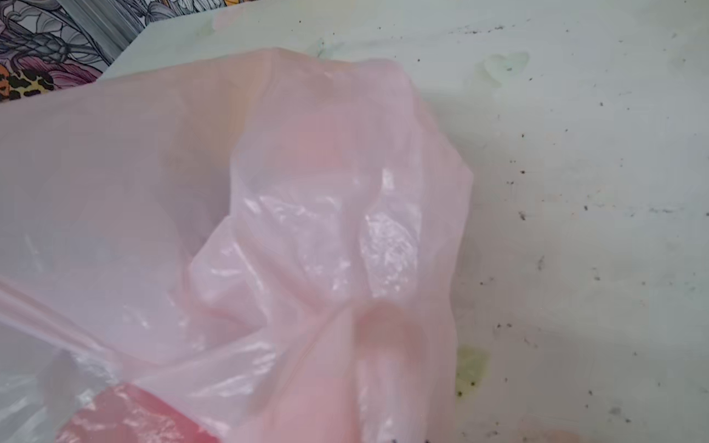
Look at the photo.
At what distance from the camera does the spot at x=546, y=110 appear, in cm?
roughly 23.3 cm
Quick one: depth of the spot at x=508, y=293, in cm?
roughly 17.8 cm
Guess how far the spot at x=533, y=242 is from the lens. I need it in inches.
roughly 7.4 in
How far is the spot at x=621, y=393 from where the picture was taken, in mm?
roughly 134 mm
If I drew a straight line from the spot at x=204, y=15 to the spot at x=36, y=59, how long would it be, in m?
roughly 0.245 m
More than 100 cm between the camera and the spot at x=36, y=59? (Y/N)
N
